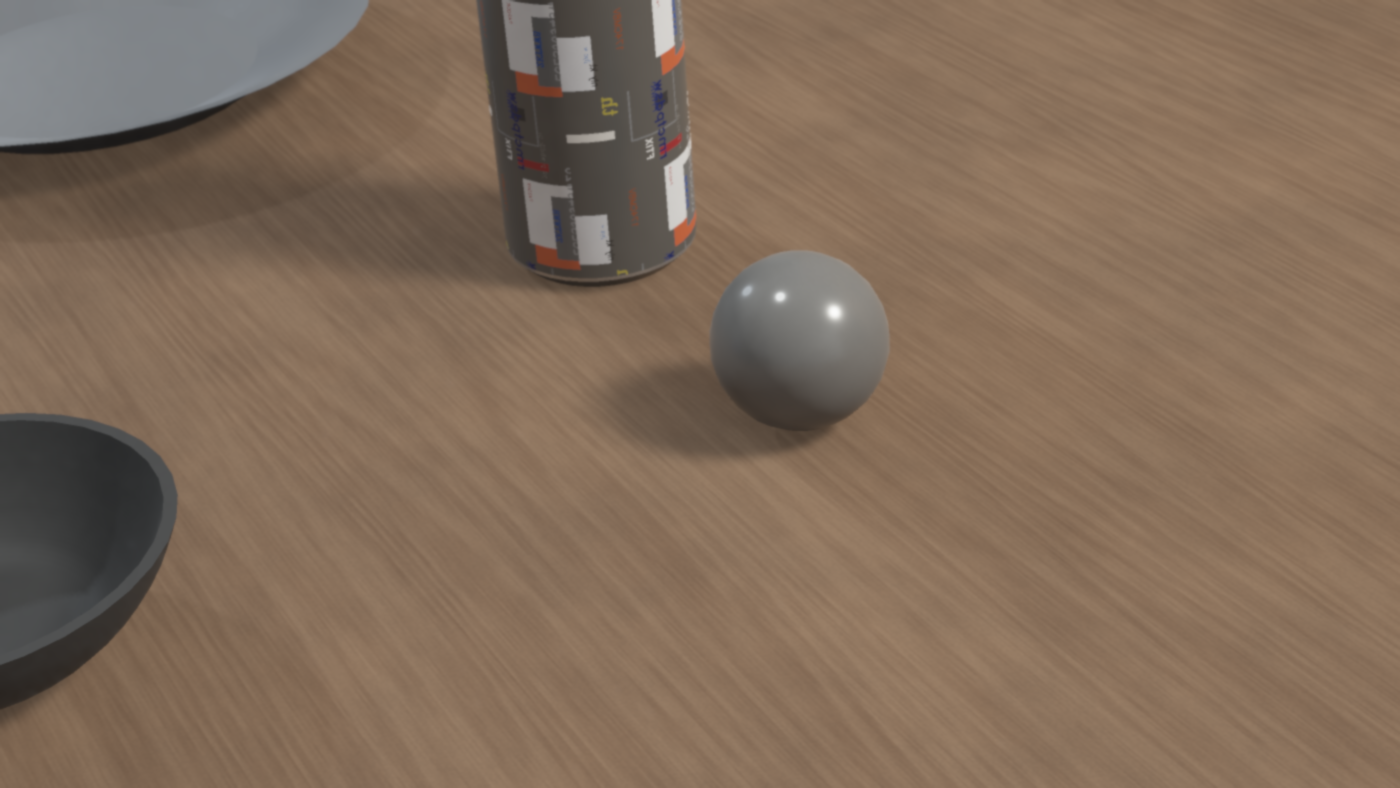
The distance from the camera to the ball near (799,340) comes out to 0.487 m.
Straight-line distance, point (717,348) to point (806,676): 0.094 m.
The scene depth at point (1163,345) is 0.537 m.
The estimated depth of point (908,614) from the camera is 0.454 m.
The distance from the camera to point (545,400) minus the distance to point (806,676) comes out to 0.094 m.
